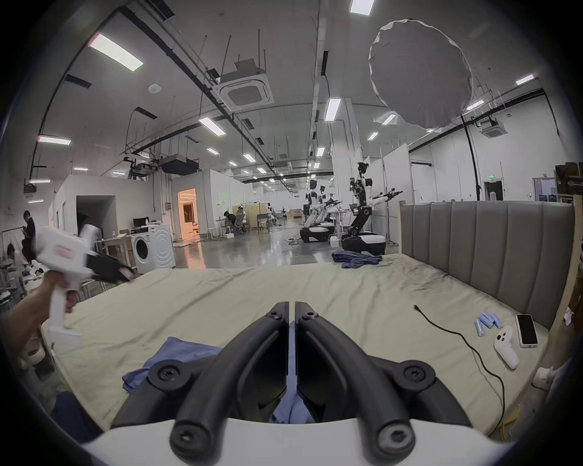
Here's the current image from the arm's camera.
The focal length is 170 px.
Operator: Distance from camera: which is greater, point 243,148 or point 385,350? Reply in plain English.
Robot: Point 243,148 is the farther one.
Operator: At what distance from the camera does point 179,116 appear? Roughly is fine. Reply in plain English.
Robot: Roughly 4.9 m.
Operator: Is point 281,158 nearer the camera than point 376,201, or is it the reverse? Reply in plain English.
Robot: Point 376,201 sits closer.
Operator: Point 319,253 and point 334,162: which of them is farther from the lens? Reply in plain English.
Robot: Point 334,162 lies farther out.
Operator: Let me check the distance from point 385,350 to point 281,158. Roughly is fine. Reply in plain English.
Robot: roughly 9.3 m
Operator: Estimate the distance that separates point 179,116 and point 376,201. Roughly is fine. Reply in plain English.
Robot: Roughly 7.6 m in a straight line.
